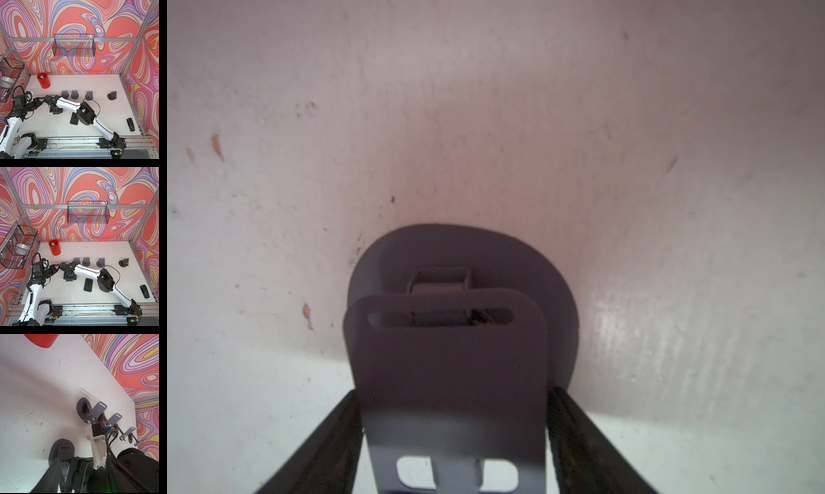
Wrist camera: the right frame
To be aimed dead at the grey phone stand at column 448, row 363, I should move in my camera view up.
